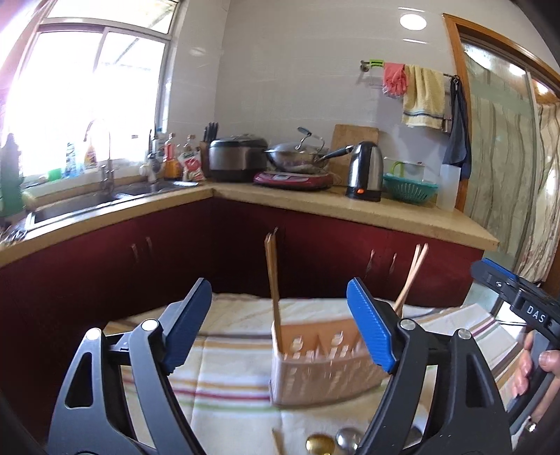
Q: Guess how far the spot at pixel [105, 218] is from the lens. In cm, please. Digits only.
A: 47.5
Q: Tell me the distance from the viewpoint to the spot at pixel [259, 235]. In cm, please. Digits only.
A: 85.2
Q: I need to know which of the spot at pixel [271, 106] and the spot at pixel [275, 389] is farther from the camera.
A: spot at pixel [271, 106]
Q: Could you work out the distance between the spot at pixel [259, 235] and the spot at pixel [271, 106] (cm)? Digits only.
A: 92.7
